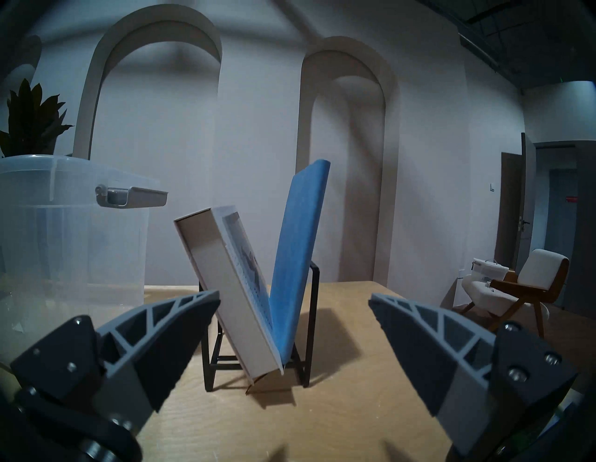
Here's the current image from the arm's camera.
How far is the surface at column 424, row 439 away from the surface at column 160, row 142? 167 centimetres.
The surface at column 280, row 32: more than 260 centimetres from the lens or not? Nope.
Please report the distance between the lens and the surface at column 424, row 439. 17 centimetres.
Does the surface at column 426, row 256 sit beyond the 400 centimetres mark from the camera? Nope.
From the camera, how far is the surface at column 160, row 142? 132 centimetres.
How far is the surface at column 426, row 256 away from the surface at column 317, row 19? 195 centimetres.
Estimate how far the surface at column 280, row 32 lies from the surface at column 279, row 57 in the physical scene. 19 centimetres.
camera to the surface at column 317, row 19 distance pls 132 centimetres.
